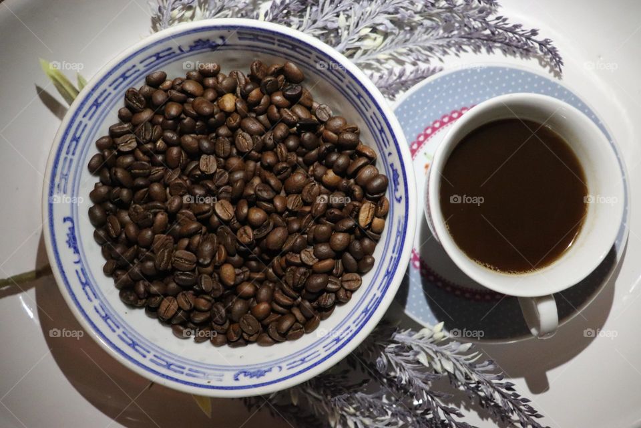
The polka dot saucer — depth? Use a full sentence.
The distance from the camera to the polka dot saucer comes out to 35.3 cm.
Which sits closer to the camera, the spot at pixel (636, 136) or the white ceramic coffee cup, in this frame? Use a full sentence.
Looking at the spot at pixel (636, 136) and the white ceramic coffee cup, what sits nearer the lens is the white ceramic coffee cup.
Find the distance between the blue and white porcelain bowl and the camera. Use a full sentence.
The depth of the blue and white porcelain bowl is 33.3 cm.
Quick one: depth of the spot at pixel (178, 148)? Use a full sentence.
Relative to the camera, the spot at pixel (178, 148) sits at a depth of 33.3 cm.
From the camera, how far is the pile of coffee beans? Use a full sentence.
The pile of coffee beans lies at roughly 33.3 cm from the camera.
